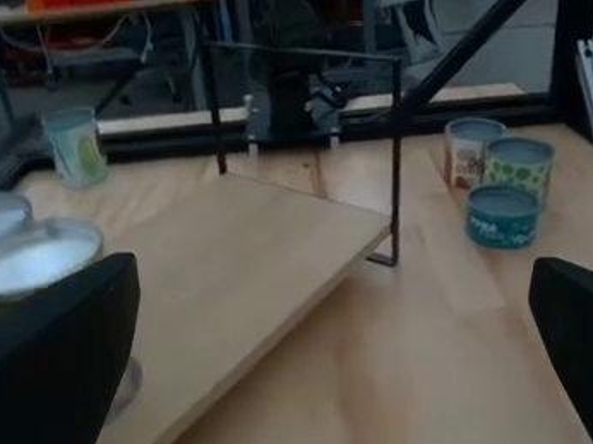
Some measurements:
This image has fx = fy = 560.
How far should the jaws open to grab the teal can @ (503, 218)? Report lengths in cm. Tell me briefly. Best guess: 5.9 centimeters.
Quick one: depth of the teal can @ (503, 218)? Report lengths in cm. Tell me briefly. The camera is 49.4 centimeters from the teal can @ (503, 218).
